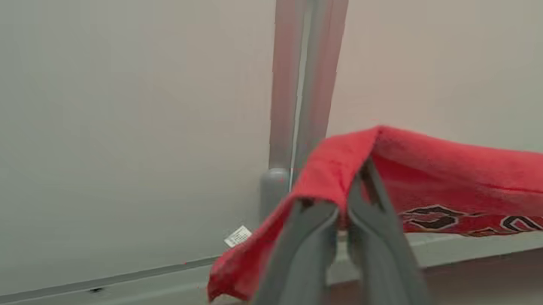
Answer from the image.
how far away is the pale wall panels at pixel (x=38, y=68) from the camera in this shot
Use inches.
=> 15.2 inches
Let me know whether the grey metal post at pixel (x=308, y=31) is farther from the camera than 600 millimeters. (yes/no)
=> no
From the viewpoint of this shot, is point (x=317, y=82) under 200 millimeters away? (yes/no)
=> no
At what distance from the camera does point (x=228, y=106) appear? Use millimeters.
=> 433 millimeters
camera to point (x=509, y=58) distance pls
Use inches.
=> 17.4 inches
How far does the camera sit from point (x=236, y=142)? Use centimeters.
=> 46.3 centimeters
